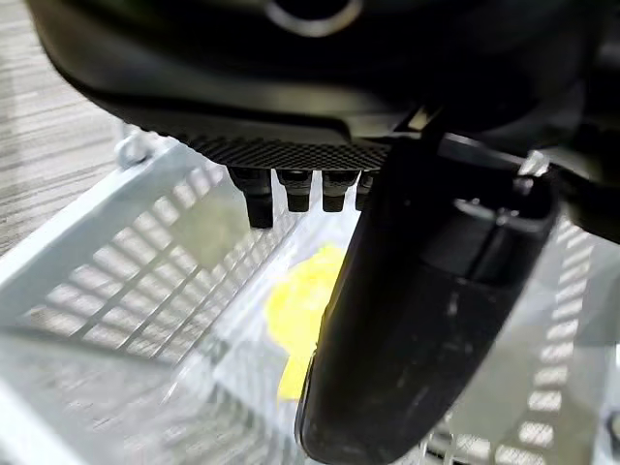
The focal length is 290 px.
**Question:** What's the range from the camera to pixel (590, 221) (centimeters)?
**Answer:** Depth: 8.6 centimeters.

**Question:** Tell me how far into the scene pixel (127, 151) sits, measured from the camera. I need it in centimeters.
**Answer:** It's roughly 17.3 centimeters from the lens.

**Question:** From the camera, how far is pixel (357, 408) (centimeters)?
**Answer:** About 7.8 centimeters.

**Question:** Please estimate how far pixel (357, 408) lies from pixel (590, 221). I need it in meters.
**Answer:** About 0.086 meters, straight-line.

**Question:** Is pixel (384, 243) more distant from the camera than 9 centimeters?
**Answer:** No.

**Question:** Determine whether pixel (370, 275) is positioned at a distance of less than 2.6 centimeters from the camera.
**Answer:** No.

